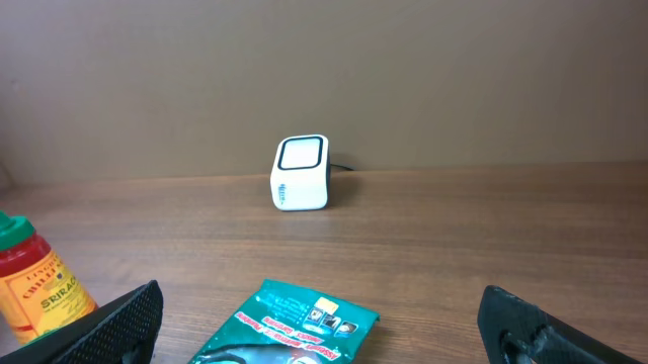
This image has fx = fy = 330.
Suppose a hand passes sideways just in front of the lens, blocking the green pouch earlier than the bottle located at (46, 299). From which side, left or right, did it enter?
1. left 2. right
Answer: 2.
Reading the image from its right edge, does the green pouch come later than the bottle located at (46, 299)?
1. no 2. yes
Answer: 1.
